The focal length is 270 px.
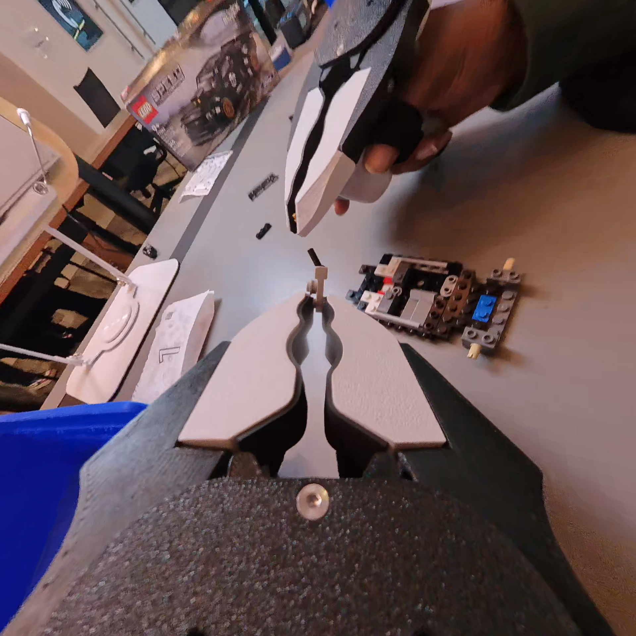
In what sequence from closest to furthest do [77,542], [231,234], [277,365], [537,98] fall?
1. [77,542]
2. [277,365]
3. [537,98]
4. [231,234]

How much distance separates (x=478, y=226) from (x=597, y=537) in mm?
172

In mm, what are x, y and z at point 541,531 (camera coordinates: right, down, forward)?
(41, 39, 49)

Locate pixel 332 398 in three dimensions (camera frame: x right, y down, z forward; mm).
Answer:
(4, 22, 74)

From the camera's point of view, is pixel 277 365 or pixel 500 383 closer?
pixel 277 365

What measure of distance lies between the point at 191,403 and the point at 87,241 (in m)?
2.39

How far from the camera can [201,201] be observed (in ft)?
1.56

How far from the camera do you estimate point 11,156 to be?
0.897ft

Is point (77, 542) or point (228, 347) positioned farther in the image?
point (228, 347)

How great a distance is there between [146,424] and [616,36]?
297 mm

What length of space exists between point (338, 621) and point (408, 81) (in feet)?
0.68

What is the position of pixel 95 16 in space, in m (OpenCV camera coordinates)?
(-2.903, -3.946, 3.487)

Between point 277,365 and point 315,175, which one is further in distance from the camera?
point 315,175

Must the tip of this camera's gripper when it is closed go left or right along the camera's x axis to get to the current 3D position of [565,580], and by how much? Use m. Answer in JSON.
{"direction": "right", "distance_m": 0.042}

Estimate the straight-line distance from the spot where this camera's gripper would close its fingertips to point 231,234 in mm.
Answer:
274

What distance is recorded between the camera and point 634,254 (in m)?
0.14

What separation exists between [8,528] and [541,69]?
56.7 cm

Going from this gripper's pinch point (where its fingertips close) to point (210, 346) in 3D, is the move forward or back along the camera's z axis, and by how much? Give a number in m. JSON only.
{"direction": "forward", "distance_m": 0.138}

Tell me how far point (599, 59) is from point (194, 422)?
302 mm

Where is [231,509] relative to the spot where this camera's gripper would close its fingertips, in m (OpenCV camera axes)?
(-0.014, 0.044, -0.096)

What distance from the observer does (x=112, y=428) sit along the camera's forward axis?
174 mm

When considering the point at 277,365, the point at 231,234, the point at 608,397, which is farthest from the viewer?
the point at 231,234

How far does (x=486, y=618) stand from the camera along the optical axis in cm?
3.7

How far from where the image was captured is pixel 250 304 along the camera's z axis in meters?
0.28

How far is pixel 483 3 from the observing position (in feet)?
0.48

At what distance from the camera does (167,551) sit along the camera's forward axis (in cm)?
4.3

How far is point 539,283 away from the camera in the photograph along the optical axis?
15.3 cm
